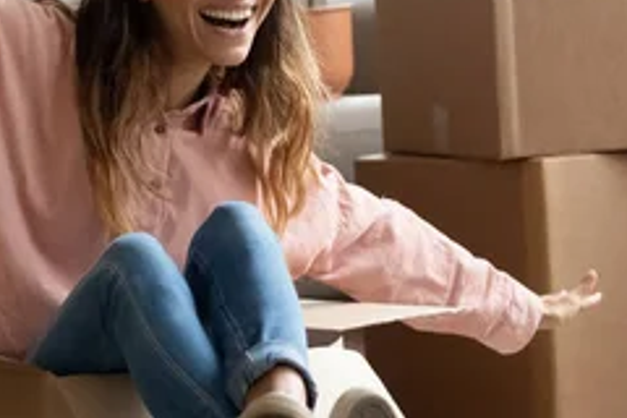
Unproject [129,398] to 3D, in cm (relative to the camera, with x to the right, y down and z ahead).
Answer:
(-15, 15, 200)

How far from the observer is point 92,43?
2.23m

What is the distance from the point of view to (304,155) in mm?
2284

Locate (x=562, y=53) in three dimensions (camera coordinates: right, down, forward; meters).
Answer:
(0.28, -0.18, 2.79)

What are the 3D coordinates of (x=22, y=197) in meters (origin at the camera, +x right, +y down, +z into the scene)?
(-0.26, -0.01, 2.18)

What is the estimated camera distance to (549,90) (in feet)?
9.13

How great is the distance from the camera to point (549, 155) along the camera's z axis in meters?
2.79

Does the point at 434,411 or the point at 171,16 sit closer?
the point at 171,16

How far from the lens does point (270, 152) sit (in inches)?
89.5

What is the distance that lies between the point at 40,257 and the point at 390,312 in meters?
0.33

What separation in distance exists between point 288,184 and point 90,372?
33 centimetres

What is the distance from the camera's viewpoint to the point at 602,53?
2.81 m

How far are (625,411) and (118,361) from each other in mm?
969

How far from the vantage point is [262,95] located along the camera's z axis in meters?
2.29

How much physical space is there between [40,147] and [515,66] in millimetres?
738

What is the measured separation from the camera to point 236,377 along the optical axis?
1.86 m

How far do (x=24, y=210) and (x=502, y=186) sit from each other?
78cm

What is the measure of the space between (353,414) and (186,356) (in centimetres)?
17

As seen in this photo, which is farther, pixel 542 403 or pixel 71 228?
pixel 542 403

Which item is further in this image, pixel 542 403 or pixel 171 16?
pixel 542 403

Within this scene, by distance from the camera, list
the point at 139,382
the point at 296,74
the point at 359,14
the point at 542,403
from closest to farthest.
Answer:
the point at 139,382 → the point at 296,74 → the point at 542,403 → the point at 359,14

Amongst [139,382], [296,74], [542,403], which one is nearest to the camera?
[139,382]

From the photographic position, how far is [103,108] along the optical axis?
2.20m
